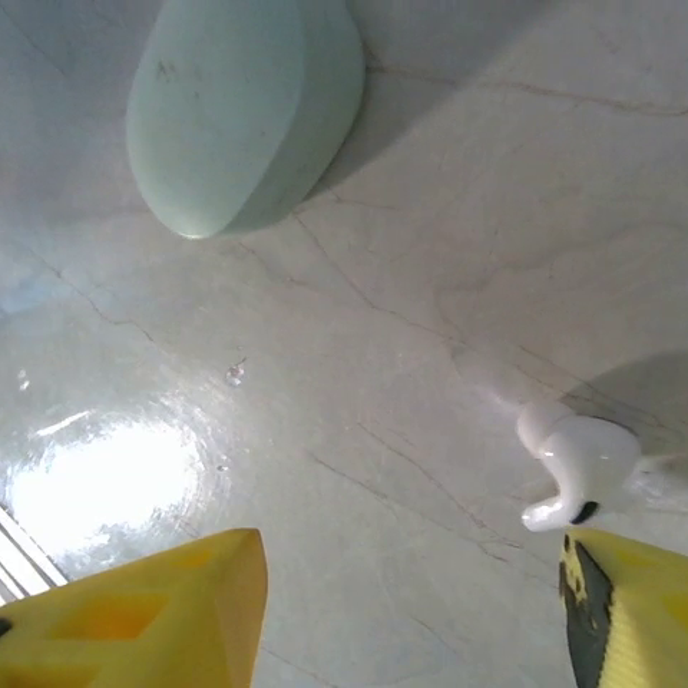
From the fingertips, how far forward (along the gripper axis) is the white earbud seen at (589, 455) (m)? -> Approximately 0.023 m
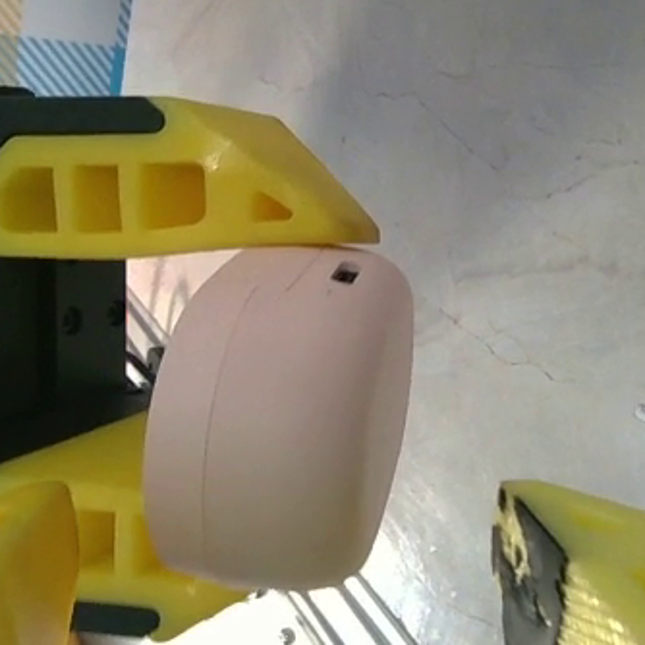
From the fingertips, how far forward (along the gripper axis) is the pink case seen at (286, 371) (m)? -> Approximately 0.011 m
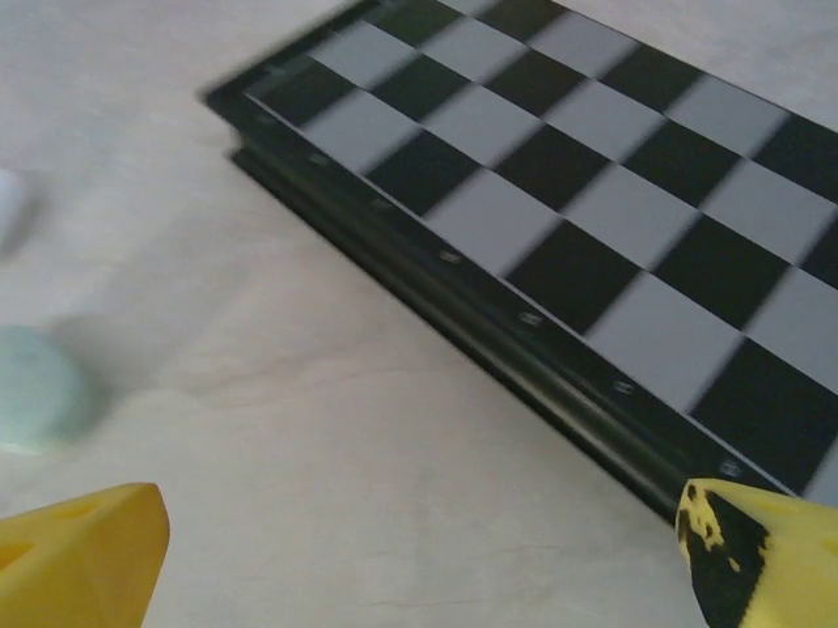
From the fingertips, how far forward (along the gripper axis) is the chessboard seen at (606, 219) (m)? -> Approximately 0.138 m
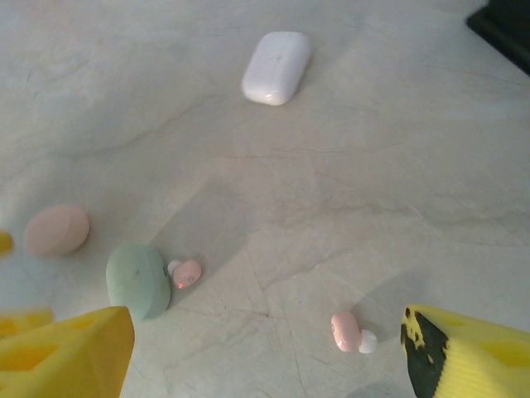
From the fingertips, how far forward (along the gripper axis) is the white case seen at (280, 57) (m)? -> Approximately 0.197 m
